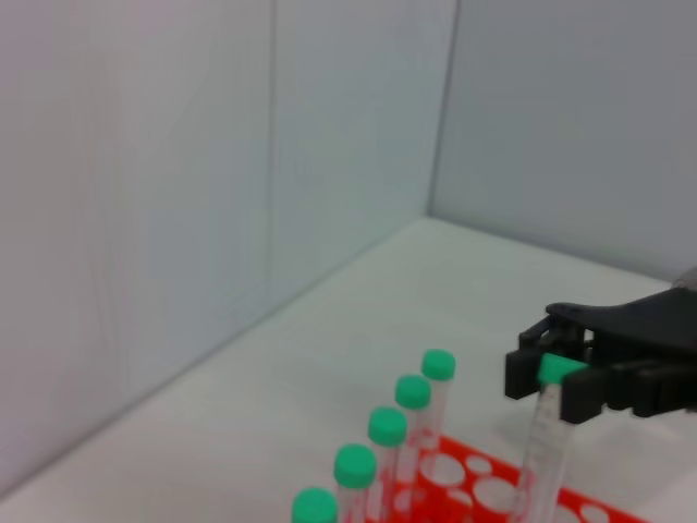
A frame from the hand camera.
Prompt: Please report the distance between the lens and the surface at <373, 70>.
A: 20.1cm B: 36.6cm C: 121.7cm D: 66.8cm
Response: D

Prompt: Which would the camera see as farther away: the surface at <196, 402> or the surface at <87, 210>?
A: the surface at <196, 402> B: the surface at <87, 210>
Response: A

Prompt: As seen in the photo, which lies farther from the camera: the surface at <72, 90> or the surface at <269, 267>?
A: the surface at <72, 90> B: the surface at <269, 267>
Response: B

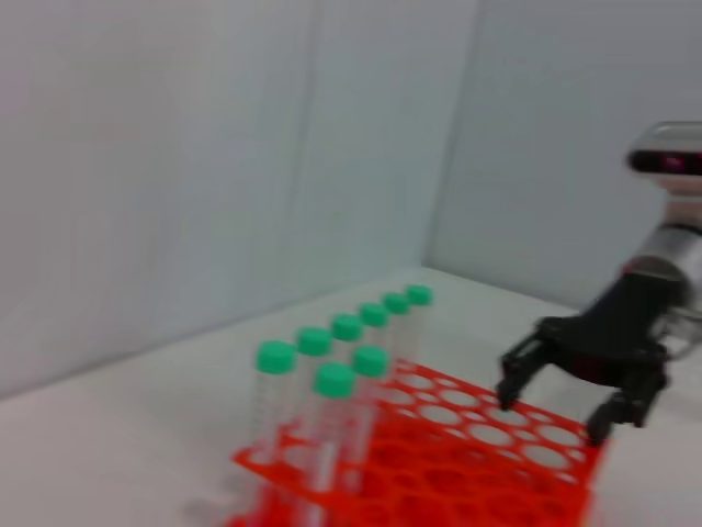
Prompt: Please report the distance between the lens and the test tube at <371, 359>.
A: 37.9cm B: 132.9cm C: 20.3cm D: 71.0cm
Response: A

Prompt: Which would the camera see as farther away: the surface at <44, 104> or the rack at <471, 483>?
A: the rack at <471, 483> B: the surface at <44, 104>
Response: B

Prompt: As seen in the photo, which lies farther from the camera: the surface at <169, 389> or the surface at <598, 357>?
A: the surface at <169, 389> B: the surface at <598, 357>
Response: A

